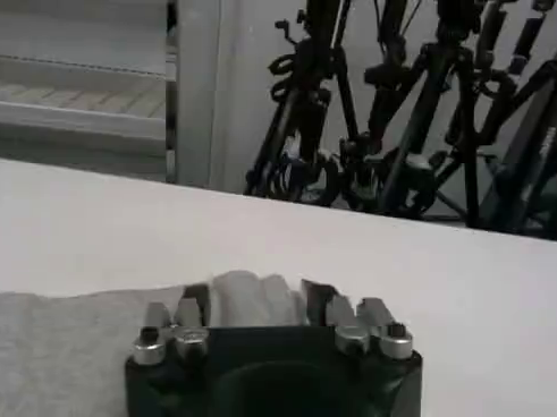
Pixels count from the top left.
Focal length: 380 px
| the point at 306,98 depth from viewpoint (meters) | 0.71 |
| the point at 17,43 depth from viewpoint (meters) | 0.90 |
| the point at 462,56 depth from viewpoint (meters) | 0.83 |
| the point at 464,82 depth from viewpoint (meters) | 0.87 |
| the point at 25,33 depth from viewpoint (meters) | 0.91 |
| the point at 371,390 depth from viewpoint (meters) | 0.13 |
